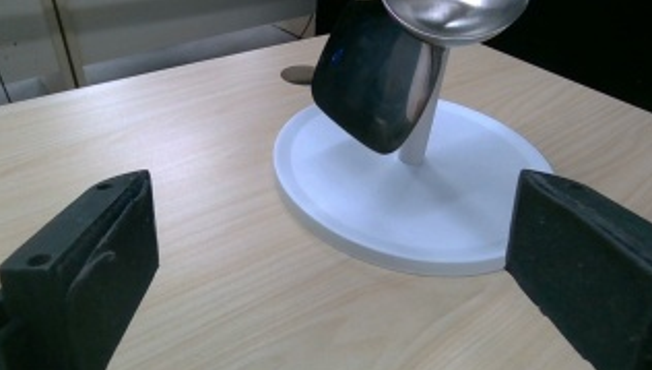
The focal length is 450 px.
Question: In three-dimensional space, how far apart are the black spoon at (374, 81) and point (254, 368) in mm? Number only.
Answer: 169

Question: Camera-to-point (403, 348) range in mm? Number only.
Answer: 235

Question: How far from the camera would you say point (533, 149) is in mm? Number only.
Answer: 369

